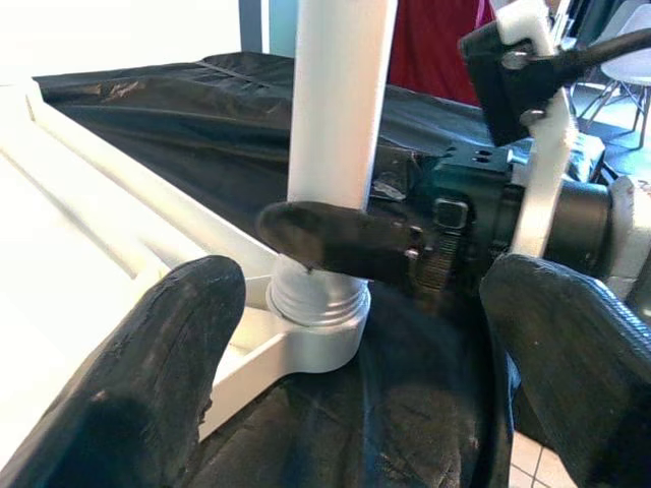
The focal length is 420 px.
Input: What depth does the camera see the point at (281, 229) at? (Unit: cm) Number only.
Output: 14.5
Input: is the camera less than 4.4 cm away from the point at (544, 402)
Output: No
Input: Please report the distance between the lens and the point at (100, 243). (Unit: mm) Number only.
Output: 252
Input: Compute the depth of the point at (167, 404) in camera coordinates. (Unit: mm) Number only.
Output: 63
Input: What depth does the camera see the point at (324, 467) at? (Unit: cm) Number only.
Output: 15.5
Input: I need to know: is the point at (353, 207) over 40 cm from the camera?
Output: No
